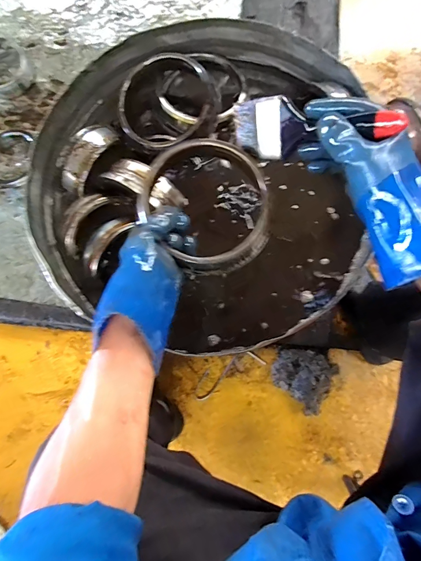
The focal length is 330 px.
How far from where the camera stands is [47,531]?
0.258m

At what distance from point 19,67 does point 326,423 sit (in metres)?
1.355

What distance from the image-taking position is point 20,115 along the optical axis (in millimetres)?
1016

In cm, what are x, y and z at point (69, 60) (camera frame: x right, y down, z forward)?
(-44.4, -69.4, 103.7)

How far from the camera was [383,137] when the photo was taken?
1.078 feet

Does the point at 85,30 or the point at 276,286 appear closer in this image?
the point at 276,286

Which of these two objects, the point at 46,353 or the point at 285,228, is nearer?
the point at 285,228

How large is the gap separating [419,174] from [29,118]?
3.633 ft

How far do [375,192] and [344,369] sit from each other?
633 mm

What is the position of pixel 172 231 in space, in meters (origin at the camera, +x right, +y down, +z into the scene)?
(-0.049, -0.063, 0.417)

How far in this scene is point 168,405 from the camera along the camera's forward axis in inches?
31.08

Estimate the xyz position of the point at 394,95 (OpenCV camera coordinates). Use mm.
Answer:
(571, -577, 1024)

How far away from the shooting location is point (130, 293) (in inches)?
12.95

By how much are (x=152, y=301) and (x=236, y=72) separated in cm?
50.7

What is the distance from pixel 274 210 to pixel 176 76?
0.311m

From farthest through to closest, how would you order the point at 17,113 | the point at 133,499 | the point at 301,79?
1. the point at 17,113
2. the point at 301,79
3. the point at 133,499

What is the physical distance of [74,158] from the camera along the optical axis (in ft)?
1.845

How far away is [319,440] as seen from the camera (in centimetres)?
81.8

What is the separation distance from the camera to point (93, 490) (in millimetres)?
287

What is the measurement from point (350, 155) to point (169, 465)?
0.413 metres

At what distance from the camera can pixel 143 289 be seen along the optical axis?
33.9cm

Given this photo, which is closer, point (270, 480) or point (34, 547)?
point (34, 547)

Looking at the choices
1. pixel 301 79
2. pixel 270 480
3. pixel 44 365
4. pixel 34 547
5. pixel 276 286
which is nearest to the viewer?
pixel 34 547
